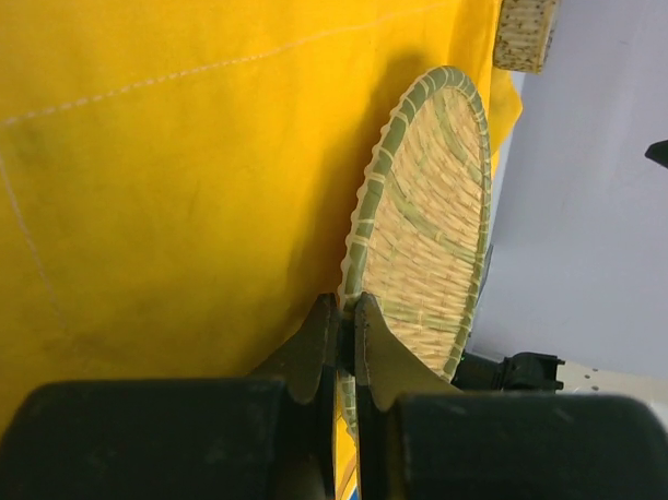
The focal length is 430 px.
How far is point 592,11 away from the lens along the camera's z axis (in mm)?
593

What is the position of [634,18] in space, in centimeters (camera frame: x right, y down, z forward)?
(41.8, -32.3, 57.8)

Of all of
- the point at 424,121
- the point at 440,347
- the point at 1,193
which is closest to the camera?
the point at 1,193

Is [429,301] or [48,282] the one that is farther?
[429,301]

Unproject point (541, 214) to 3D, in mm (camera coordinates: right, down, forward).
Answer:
(382, -65, 773)

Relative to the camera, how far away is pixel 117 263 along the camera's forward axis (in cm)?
7.4

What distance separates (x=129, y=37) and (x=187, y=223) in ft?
0.112

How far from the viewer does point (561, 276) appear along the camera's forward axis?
0.819 metres

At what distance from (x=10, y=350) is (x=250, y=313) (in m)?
0.058

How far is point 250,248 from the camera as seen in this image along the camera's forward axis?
107mm

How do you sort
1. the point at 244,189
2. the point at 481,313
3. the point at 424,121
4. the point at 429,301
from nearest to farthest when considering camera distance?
the point at 244,189 → the point at 424,121 → the point at 429,301 → the point at 481,313

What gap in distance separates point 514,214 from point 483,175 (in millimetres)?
604

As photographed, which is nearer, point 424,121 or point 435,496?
point 435,496

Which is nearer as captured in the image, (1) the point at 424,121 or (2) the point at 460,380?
(1) the point at 424,121

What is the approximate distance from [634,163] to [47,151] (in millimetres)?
807

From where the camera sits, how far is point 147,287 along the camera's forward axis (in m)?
0.081

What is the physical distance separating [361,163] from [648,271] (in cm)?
80.1

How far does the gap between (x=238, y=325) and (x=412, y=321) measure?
0.128 metres

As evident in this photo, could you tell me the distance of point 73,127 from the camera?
2.42 inches

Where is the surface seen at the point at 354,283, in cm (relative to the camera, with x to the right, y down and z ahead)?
(0.6, 1.0, 13.0)

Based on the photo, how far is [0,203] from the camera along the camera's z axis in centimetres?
5.6

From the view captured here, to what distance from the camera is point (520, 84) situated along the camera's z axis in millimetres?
603

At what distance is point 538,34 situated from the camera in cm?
31.8
